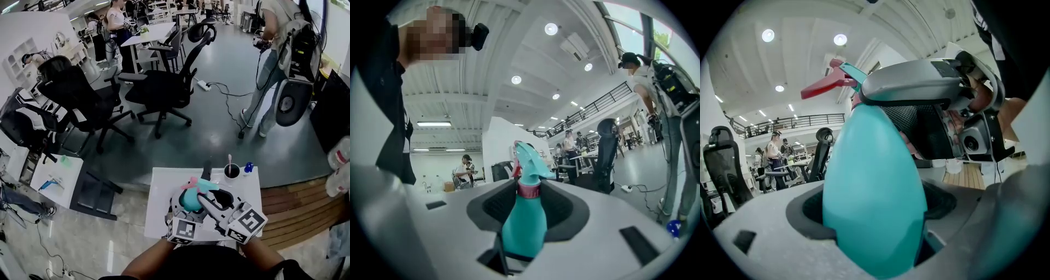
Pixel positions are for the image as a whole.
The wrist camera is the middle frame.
what is distance of the pink collar seen at (528, 189) to the camera
Use a full sentence.

From the lens, the pink collar seen at (528, 189) is about 0.3 ft away.

what is distance of the point at (576, 74) to the camera
Use a full sentence.

From the lens, the point at (576, 74) is about 13.4 ft away.

what is distance of the point at (485, 123) to the camera
Use a full sentence.

From the lens, the point at (485, 123) is about 8.4 ft away.

what is distance of the point at (539, 113) to the camera
Use a full sentence.

From the lens, the point at (539, 113) is about 23.4 ft away.

